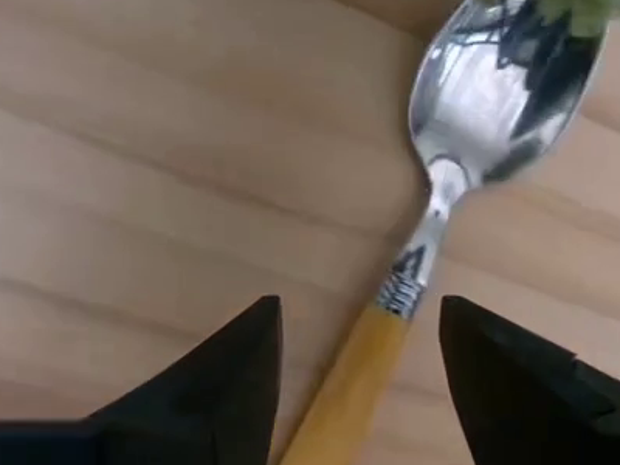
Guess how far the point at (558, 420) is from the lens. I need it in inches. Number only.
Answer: 2.5
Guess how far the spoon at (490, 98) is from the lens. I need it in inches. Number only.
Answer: 4.9
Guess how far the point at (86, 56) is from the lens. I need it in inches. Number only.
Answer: 4.8
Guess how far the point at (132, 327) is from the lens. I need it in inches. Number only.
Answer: 5.1
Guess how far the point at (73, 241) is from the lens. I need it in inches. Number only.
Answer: 4.9
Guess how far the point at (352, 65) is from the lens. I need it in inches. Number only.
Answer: 5.2
